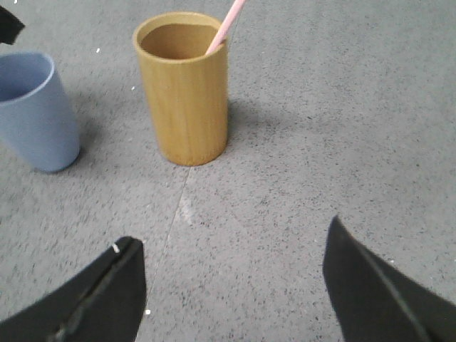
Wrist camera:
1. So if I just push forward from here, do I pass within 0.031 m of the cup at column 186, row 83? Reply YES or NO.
NO.
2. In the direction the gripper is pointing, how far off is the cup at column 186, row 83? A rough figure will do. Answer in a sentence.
Depth-wise, along the approach, the cup at column 186, row 83 lies in front of the fingers by 20 cm.
